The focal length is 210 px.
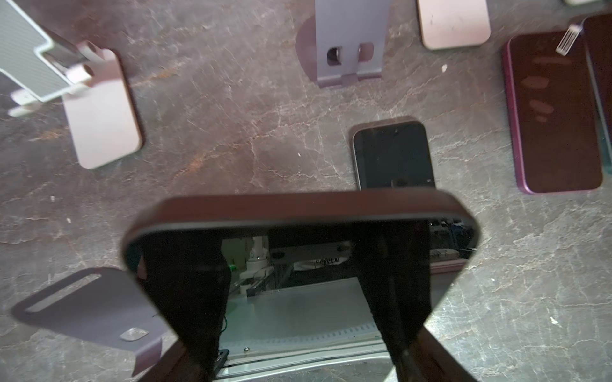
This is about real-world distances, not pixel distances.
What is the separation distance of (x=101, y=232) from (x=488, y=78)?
1.386ft

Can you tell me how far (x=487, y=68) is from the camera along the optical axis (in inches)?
8.60

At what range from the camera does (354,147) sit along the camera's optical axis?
20.9cm

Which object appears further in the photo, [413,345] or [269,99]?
[269,99]

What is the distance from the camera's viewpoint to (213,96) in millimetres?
228

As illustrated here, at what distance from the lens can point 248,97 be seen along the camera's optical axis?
22.6cm

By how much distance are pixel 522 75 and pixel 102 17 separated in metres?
0.444

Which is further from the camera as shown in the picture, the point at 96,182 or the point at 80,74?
the point at 96,182

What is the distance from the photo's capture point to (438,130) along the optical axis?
0.707 ft

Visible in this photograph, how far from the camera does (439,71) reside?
220 millimetres

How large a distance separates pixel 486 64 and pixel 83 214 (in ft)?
1.441

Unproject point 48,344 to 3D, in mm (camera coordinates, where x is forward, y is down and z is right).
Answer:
(213, 145, -254)

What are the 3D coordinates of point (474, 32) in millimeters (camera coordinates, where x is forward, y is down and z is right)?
(215, -147, 171)

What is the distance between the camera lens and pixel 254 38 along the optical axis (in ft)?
0.757

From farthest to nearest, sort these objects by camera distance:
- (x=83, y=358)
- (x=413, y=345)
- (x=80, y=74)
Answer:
(x=83, y=358), (x=80, y=74), (x=413, y=345)

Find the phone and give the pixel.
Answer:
[298, 207]

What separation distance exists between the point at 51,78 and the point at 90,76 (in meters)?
0.027

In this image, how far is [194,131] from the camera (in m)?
0.225
